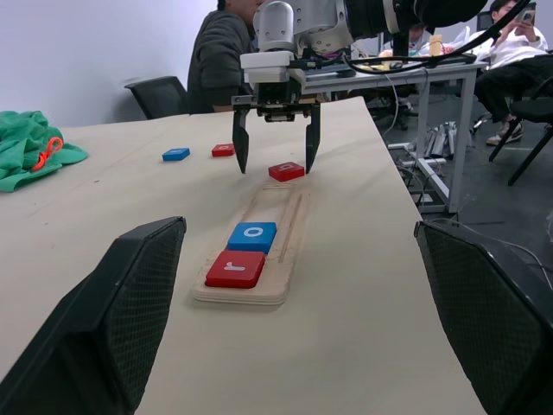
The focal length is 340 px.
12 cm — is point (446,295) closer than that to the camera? yes
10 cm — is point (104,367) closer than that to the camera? yes
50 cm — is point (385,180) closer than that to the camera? yes
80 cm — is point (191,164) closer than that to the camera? yes
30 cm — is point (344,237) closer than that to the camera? yes
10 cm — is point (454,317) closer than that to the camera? yes
